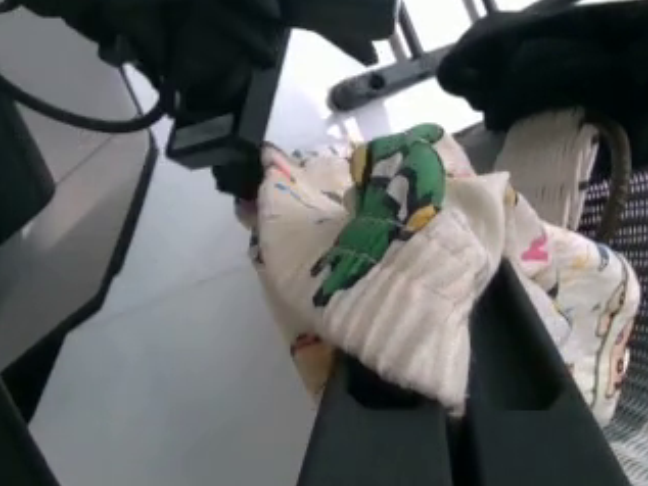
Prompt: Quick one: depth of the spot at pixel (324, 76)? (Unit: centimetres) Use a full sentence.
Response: From the lens, the spot at pixel (324, 76) is about 93.3 centimetres away.

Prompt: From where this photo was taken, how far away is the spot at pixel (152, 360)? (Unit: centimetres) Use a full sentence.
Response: The distance between the camera and the spot at pixel (152, 360) comes out to 88.0 centimetres.

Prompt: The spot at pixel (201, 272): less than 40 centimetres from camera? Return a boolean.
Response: false

